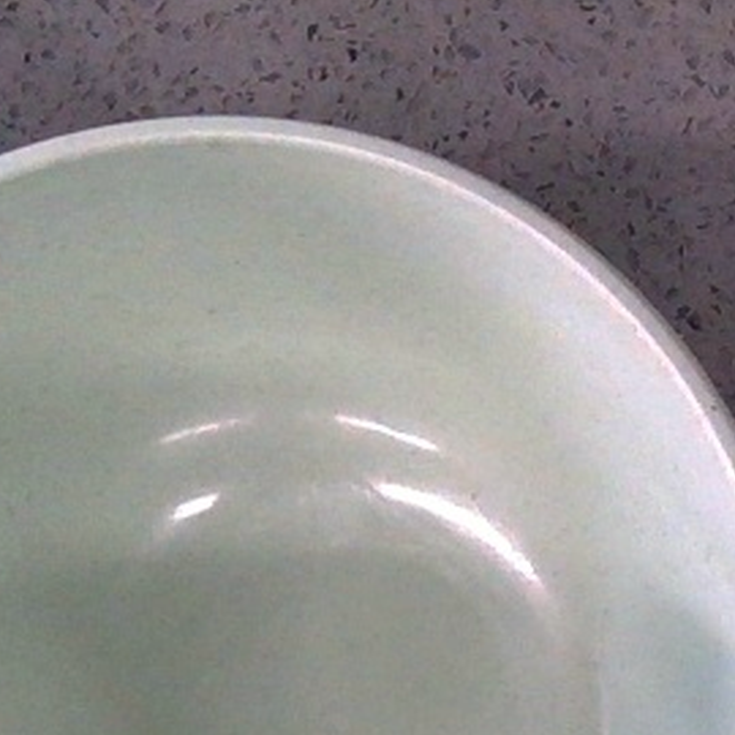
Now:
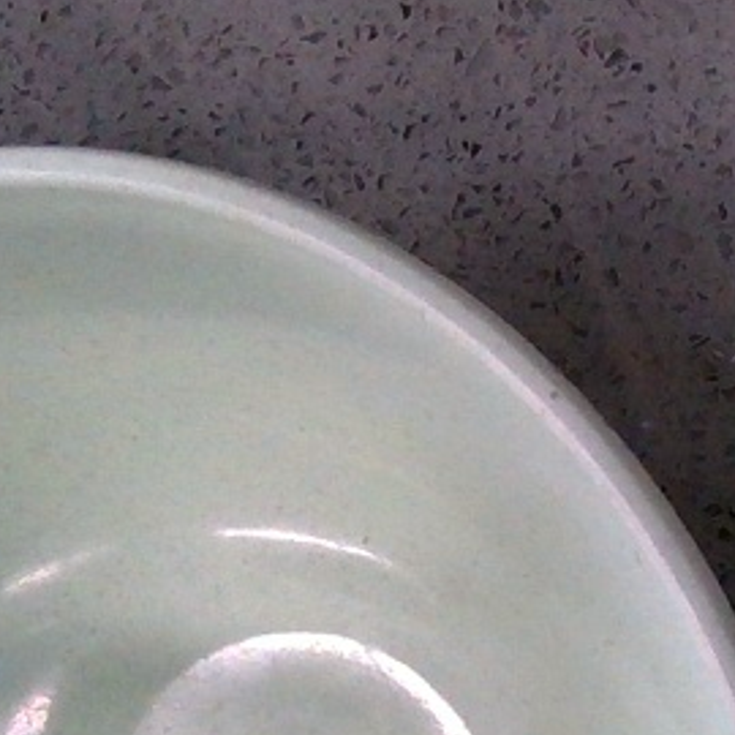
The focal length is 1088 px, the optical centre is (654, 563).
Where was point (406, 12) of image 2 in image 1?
[353, 55]
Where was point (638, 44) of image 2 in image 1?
[556, 85]
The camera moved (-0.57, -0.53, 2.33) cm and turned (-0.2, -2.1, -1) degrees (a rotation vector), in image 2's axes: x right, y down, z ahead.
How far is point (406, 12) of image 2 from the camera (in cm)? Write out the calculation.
In image 1: (353, 55)
Lens distortion: small
With the camera's turn undone = (353, 55) rotated by (0.2, 2.1, 1) degrees = (404, 50)
Shift in y = 50 − 12 = 38 px
Pixels from centre = 50 − 563 = -513 px
Depth = (focal length × move down − pixels from centre × move ahead) ÷ shift = (1088 × (-0.53) − (-513) × 2.33) ÷ 38 = (-576.64 − (-1195.29)) ÷ 38 = 618.65 ÷ 38 = 16.3 cm
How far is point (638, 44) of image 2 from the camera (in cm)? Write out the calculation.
In image 1: (556, 85)
Lens distortion: small
With the camera's turn undone = (556, 85) rotated by (0.2, 2.1, 1) degrees = (604, 80)
Shift in y = 80 − 44 = 36 px
Pixels from centre = 80 − 563 = -483 px
Depth = (focal length × move down − pixels from centre × move ahead) ÷ shift = (1088 × (-0.53) − (-483) × 2.33) ÷ 36 = (-576.64 − (-1125.39)) ÷ 36 = 548.75 ÷ 36 = 15.2 cm
